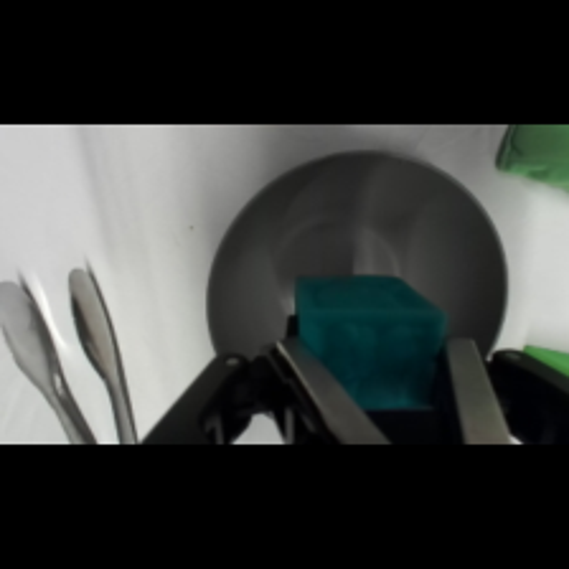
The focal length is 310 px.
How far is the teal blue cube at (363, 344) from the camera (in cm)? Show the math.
Real size ≈ 5.0 cm
Opposite edges: (306, 344), (443, 344)
Size in pixels = 443 - 306 = 137 px
Distance = focal length × real size / size in pixels = 310 × 5.0 / 137 = 11.3 cm
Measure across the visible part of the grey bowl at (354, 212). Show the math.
Real size ≈ 16.2 cm
Opposite edges: (218, 257), (502, 250)
Size in pixels = √((502 - 218)² + (257 - 250)²) = 284 px
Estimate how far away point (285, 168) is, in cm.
22.0
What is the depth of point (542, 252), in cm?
23.7
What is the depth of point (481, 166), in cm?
22.2
